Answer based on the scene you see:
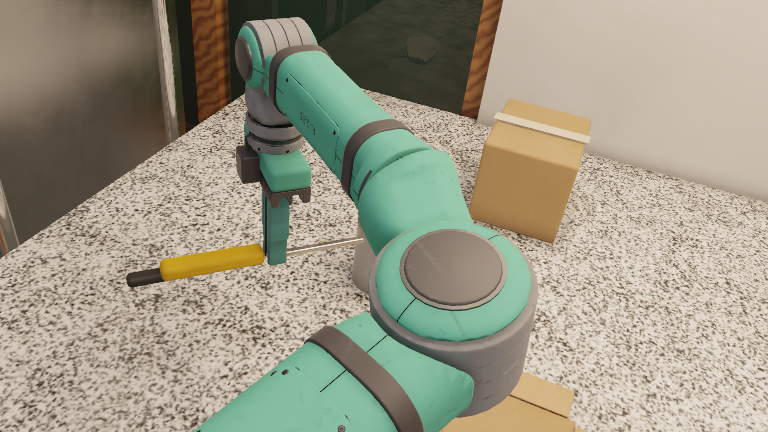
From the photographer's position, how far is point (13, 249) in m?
1.097

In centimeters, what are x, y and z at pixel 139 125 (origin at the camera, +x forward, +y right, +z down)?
(155.7, -60.5, -22.4)

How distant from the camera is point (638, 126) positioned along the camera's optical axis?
141.9 centimetres

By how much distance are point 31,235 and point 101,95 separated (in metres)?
0.339

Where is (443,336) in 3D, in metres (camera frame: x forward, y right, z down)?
(0.358, 0.034, 0.069)

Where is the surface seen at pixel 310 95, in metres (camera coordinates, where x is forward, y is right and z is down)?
(0.569, -0.066, -0.109)

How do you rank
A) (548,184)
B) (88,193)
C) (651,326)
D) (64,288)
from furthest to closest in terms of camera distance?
(88,193) > (548,184) > (651,326) > (64,288)

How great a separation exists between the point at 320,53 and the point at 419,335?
35.1 centimetres

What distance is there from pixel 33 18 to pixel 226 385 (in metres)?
0.815

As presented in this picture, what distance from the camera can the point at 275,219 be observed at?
0.780 m

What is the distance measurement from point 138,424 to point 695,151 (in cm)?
124.3

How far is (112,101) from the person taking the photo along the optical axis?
4.730 feet

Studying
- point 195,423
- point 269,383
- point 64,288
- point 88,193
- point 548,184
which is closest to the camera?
point 269,383

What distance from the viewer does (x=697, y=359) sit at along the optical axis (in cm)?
98.0

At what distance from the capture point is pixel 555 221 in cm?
115.3

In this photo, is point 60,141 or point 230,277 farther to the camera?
point 60,141

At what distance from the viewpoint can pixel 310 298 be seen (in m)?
0.995

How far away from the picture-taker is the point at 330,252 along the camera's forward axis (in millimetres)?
1093

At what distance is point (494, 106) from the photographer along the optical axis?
152.0cm

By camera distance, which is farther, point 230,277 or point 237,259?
point 230,277

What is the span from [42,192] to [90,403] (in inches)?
27.33

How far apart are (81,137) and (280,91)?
95.3 cm
